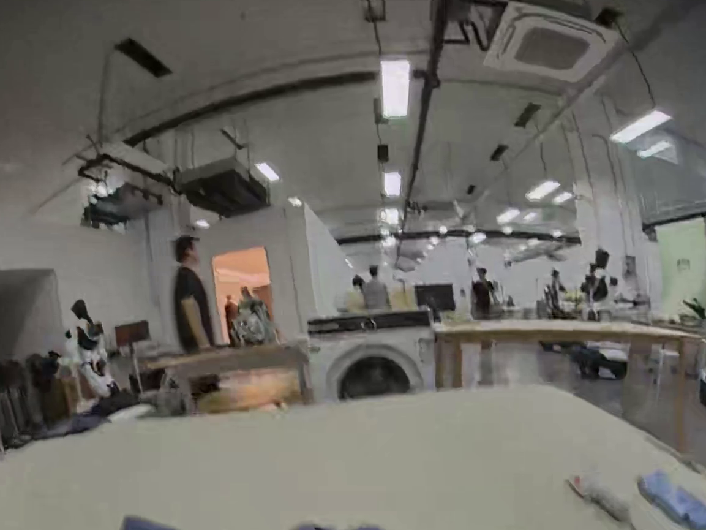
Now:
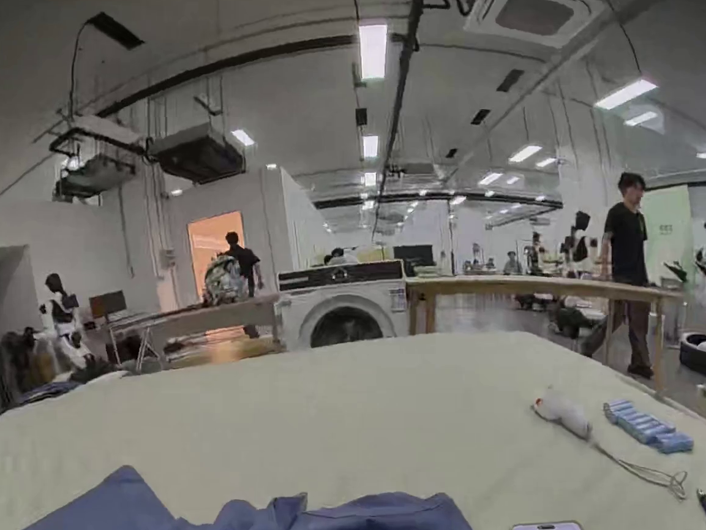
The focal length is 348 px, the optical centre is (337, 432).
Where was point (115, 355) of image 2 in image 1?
[138, 386]
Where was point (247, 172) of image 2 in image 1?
[271, 207]
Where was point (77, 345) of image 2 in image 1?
[101, 373]
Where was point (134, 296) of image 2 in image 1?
[158, 327]
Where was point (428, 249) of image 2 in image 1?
[448, 288]
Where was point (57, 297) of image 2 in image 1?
[82, 324]
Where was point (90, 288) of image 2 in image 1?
[116, 316]
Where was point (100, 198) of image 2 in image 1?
[127, 226]
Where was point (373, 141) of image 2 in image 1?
[394, 177]
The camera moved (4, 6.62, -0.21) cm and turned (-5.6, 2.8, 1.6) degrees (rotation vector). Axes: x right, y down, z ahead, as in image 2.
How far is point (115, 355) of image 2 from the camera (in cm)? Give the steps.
Same point in image 1: (138, 386)
Lens distortion: too large to triangulate
Estimated depth: about 492.3 cm
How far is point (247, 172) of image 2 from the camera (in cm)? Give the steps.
Same point in image 1: (271, 207)
Lens distortion: too large to triangulate
Estimated depth: about 520.2 cm
